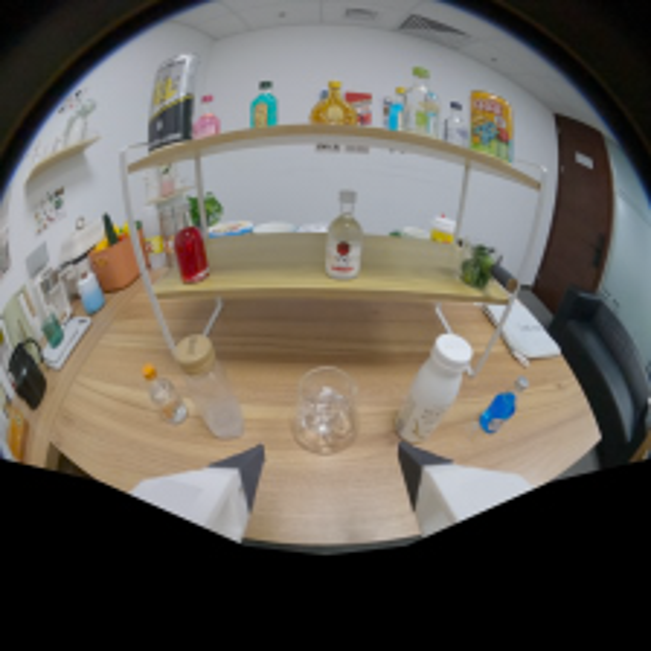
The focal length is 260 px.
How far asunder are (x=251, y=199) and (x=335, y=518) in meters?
2.128

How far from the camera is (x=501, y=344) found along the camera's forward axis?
0.446m

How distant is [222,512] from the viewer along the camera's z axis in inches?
2.58

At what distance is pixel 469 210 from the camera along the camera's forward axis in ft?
6.058

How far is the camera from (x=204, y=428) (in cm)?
29.7

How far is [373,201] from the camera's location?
185.9 cm

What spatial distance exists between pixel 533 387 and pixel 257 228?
77.0cm

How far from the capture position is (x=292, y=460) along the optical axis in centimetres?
27.3

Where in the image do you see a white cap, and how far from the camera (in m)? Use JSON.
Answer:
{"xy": [451, 350], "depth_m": 0.213}

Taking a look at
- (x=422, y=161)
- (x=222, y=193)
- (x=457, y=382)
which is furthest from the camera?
(x=222, y=193)

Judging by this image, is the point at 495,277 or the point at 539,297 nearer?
the point at 495,277

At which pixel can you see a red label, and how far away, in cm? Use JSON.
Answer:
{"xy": [344, 236], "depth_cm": 25.1}

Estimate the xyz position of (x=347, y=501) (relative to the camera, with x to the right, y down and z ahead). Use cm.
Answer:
(2.4, 19.4, 23.4)

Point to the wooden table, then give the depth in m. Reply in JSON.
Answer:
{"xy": [364, 486], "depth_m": 0.248}

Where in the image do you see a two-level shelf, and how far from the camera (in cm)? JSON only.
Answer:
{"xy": [292, 277], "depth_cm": 28.8}

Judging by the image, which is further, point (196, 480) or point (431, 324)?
point (431, 324)

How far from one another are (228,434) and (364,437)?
172 mm

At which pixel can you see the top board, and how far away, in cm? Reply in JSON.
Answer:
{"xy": [335, 132], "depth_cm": 17.0}

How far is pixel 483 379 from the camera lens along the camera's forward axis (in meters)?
0.375

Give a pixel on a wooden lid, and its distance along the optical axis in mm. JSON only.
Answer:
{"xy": [196, 353], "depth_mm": 206}

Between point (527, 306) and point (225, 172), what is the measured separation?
3.133m

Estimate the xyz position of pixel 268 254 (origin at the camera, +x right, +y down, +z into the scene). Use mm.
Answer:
(-81, -104, 345)

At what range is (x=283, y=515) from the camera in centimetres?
21.6
